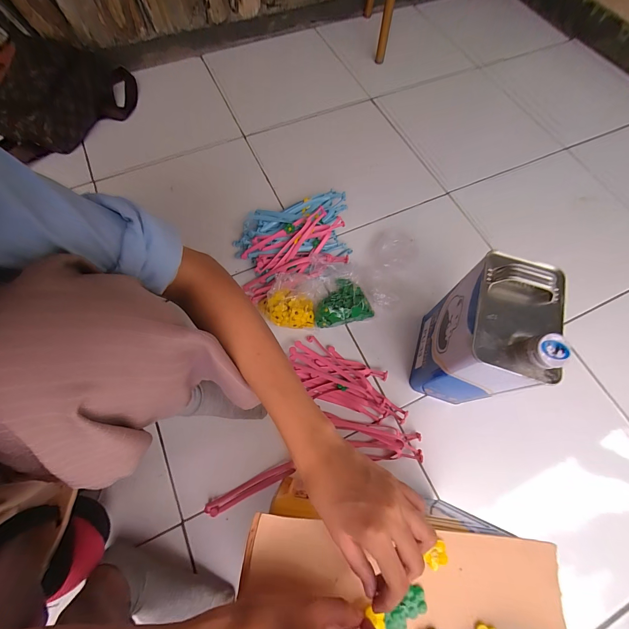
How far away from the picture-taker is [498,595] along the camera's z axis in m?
0.27

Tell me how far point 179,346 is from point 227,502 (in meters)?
0.41

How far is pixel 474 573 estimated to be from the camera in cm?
27.3

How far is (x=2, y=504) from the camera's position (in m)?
0.27

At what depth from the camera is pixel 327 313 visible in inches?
22.66

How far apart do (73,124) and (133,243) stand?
0.75 metres

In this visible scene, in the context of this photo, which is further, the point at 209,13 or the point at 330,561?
the point at 209,13

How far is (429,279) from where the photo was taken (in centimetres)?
79.7

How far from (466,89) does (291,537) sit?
1177mm

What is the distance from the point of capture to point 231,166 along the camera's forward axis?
2.494 feet

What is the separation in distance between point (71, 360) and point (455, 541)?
346mm

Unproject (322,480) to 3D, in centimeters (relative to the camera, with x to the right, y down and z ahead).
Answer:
(0.6, 13.7, 24.7)

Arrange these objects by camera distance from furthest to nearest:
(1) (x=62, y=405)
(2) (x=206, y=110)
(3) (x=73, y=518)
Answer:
(2) (x=206, y=110) > (3) (x=73, y=518) > (1) (x=62, y=405)

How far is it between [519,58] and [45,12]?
4.295 ft

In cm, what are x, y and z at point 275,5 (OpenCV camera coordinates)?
(-11.4, -91.3, 88.3)

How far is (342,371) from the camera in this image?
1.872ft

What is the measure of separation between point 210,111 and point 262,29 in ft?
1.09

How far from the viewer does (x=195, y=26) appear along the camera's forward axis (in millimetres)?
834

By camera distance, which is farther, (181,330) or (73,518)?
(73,518)

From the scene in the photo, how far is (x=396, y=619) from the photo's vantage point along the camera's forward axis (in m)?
0.26

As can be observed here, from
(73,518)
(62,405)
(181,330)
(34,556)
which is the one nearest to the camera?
(62,405)

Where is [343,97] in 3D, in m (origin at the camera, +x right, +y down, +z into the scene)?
(0.098, -0.741, 1.018)

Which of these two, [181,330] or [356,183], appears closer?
[181,330]
